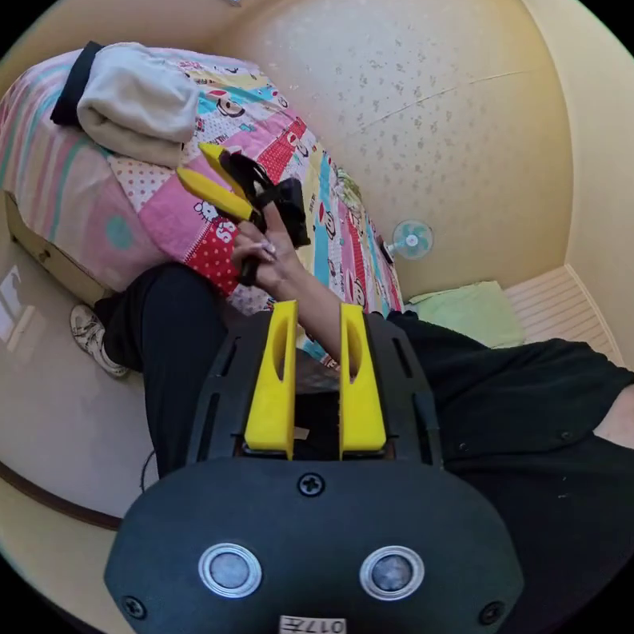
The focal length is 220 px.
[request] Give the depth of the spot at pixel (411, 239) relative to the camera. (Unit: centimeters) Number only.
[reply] 215.5
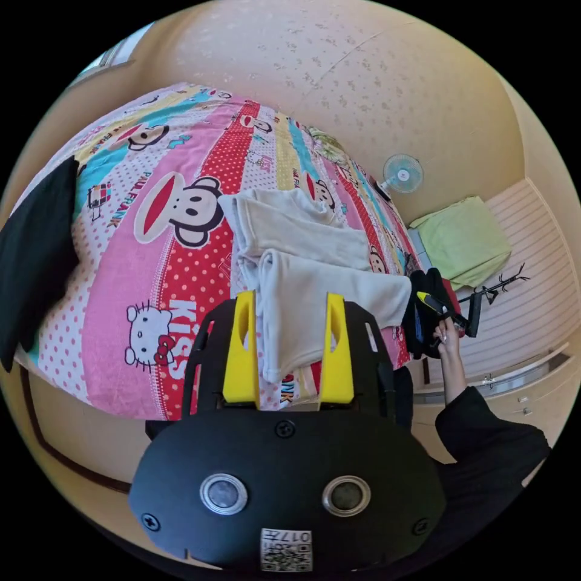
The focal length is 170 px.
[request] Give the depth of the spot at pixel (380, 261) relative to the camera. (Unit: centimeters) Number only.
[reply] 82.5
